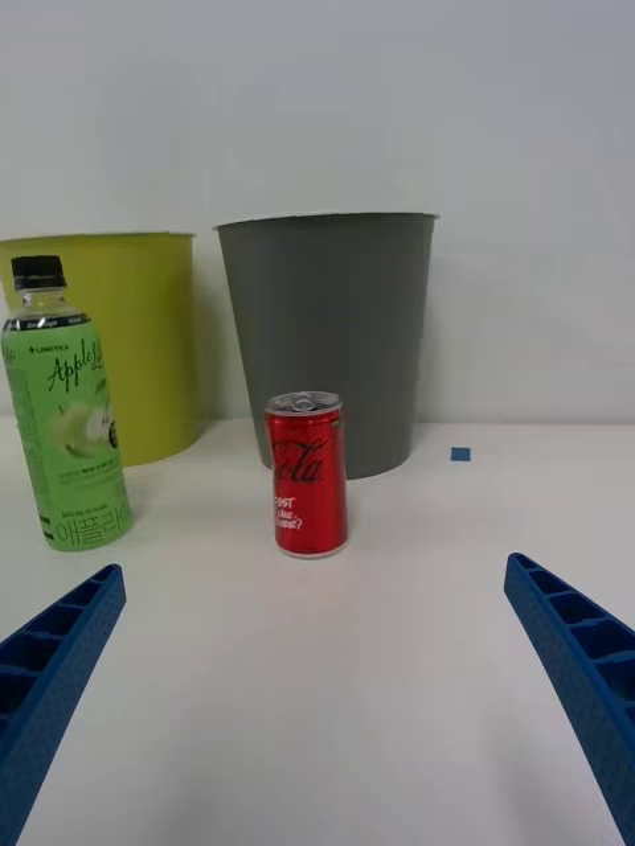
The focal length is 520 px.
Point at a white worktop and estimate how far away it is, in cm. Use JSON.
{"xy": [396, 686], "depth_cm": 24.7}
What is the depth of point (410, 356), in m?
0.472
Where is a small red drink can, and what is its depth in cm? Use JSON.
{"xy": [307, 476], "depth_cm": 33.3}
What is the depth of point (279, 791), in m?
0.200
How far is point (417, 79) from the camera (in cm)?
52.0
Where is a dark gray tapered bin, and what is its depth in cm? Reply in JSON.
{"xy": [332, 332], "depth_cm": 42.9}
